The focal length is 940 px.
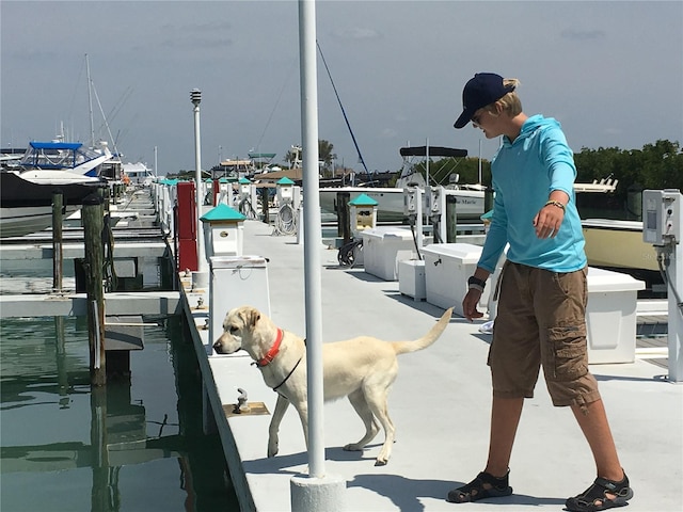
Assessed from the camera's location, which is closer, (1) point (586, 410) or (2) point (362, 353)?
(1) point (586, 410)

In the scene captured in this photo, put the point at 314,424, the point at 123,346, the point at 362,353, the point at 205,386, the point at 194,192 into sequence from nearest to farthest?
1. the point at 314,424
2. the point at 362,353
3. the point at 205,386
4. the point at 123,346
5. the point at 194,192

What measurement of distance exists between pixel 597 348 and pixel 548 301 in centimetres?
400

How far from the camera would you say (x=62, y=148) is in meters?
60.9

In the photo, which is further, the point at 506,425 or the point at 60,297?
the point at 60,297

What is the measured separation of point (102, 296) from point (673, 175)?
2992 cm

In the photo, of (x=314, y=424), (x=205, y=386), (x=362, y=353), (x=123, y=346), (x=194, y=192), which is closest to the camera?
(x=314, y=424)

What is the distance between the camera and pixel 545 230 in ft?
11.9

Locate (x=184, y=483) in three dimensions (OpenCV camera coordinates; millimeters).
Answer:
(-1417, 2052, 8492)

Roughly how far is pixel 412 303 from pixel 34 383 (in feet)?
17.5

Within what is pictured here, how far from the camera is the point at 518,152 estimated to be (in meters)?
4.26

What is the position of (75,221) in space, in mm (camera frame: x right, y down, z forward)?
(-12686, -1653, 44938)

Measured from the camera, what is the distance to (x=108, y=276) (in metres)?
16.8

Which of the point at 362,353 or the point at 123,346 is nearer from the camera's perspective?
the point at 362,353

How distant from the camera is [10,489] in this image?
27.3 feet

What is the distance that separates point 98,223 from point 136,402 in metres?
2.42

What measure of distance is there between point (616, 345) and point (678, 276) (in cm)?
110

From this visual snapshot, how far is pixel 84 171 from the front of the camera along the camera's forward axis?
188 feet

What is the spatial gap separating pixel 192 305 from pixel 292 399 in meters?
7.30

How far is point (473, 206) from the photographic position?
37906 millimetres

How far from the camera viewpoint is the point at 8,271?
2738 cm

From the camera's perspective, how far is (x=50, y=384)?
12.9 meters

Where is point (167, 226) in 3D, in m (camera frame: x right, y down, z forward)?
(-5.35, -0.90, 28.91)
